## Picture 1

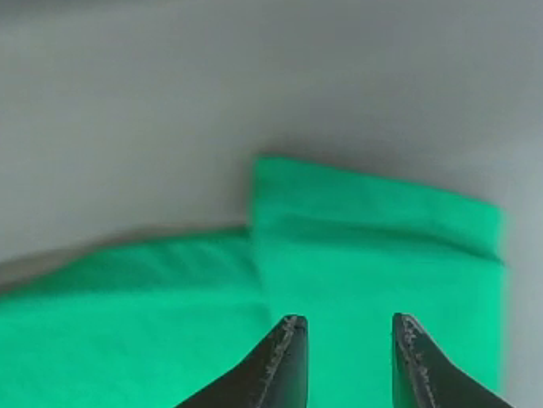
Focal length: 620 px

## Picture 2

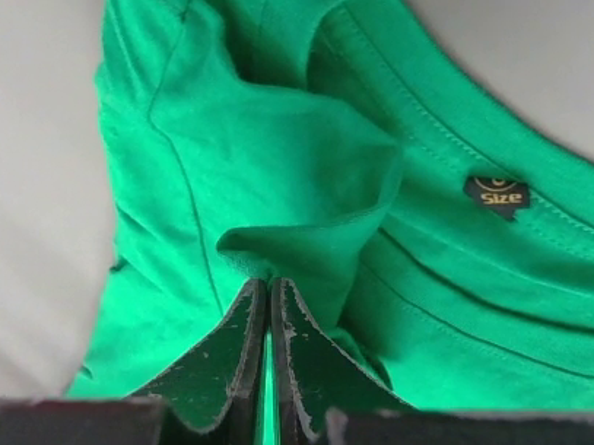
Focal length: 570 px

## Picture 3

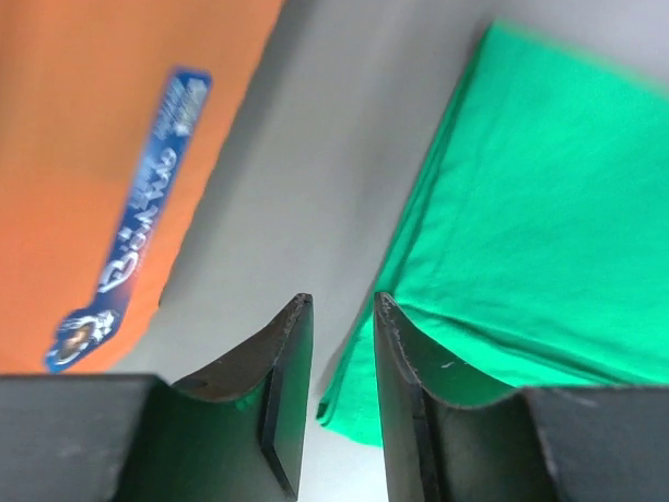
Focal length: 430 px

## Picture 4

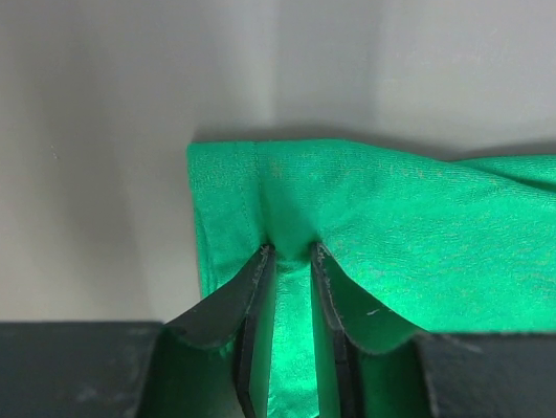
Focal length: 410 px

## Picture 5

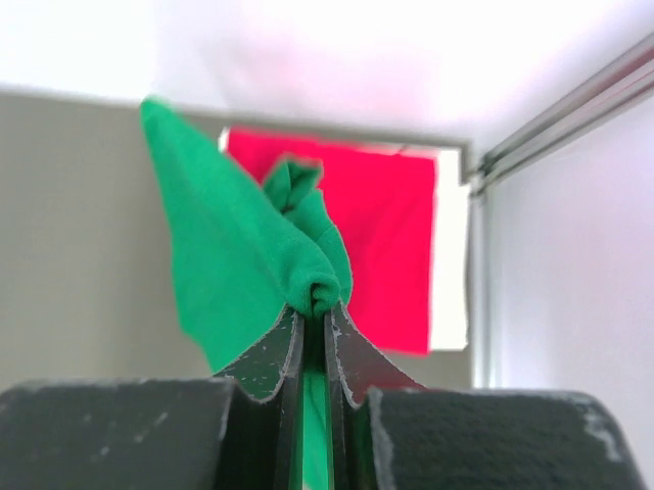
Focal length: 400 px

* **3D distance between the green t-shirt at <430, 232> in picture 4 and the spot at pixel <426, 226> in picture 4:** 0.3 cm
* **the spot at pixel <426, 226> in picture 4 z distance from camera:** 14.9 cm
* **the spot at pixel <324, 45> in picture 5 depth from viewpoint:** 32.2 cm
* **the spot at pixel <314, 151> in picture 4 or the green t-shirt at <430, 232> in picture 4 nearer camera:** The spot at pixel <314, 151> in picture 4
